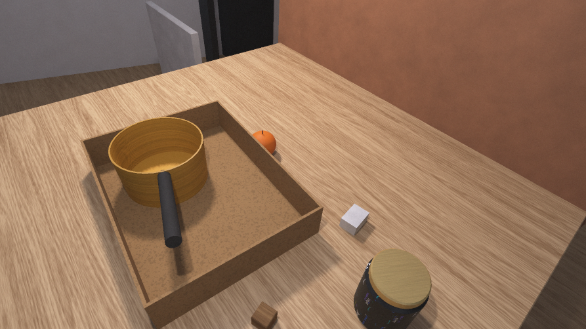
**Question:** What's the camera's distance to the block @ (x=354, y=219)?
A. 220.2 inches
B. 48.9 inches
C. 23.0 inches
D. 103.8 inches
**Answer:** C

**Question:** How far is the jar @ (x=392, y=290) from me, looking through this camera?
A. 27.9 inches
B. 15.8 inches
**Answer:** B

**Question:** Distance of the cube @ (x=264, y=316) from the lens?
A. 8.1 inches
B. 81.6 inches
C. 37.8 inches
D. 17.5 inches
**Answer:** D

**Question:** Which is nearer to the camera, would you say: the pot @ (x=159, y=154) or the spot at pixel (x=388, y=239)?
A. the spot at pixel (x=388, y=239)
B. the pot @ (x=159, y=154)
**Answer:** A

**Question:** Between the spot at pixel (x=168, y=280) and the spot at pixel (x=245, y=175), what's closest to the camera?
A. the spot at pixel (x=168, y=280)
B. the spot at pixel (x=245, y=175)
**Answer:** A

